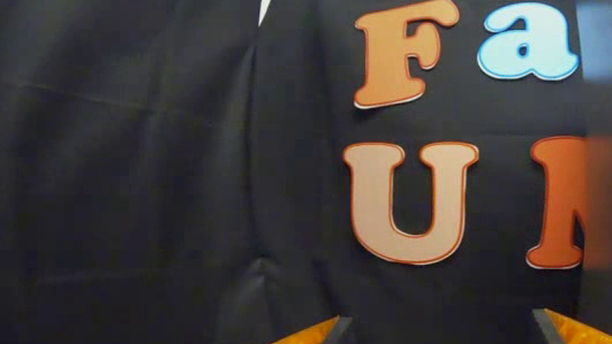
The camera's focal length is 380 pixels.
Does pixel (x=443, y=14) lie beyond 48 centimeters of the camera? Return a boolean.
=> true
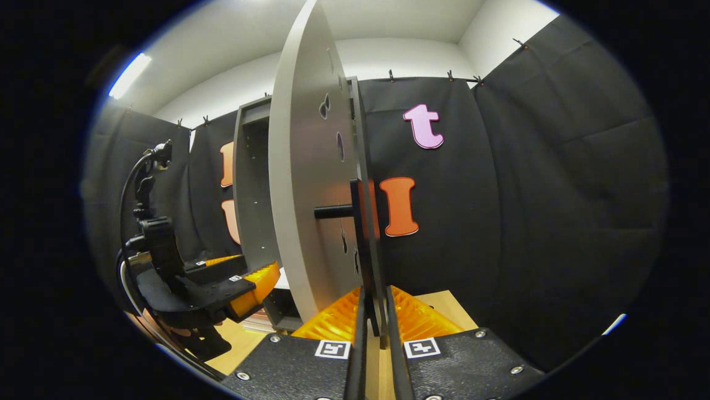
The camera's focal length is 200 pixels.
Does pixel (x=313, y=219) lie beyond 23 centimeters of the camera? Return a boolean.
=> false
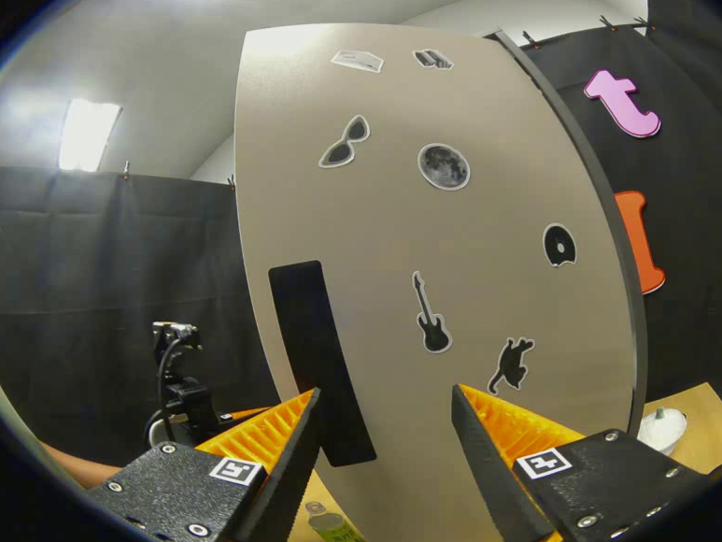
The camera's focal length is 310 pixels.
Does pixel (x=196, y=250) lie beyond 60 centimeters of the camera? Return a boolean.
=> true
